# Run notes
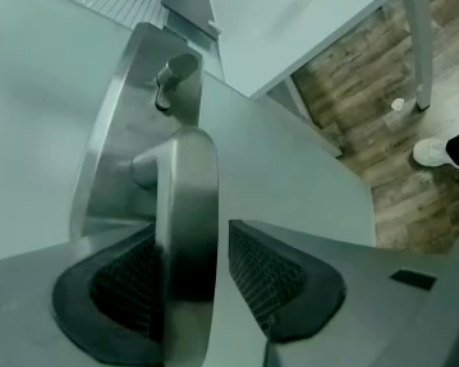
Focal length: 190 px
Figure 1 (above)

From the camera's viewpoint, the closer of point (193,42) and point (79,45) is point (79,45).
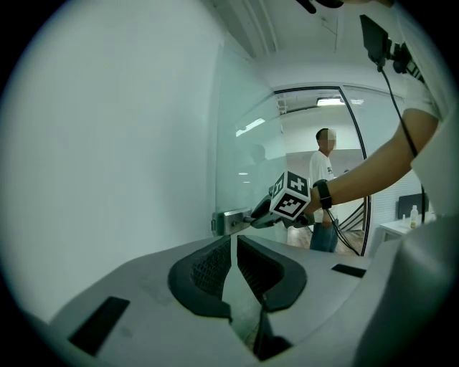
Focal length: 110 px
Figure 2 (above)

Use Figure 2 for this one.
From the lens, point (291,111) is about 260 cm away.
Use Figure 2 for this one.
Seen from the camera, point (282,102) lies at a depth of 216 cm.
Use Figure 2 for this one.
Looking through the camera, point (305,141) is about 249 cm away.
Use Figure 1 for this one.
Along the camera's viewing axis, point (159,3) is 46 cm out.
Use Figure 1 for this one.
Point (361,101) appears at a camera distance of 88 cm.
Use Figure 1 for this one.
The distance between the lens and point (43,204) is 17 cm.
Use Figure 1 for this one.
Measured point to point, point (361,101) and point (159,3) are 106 cm apart.
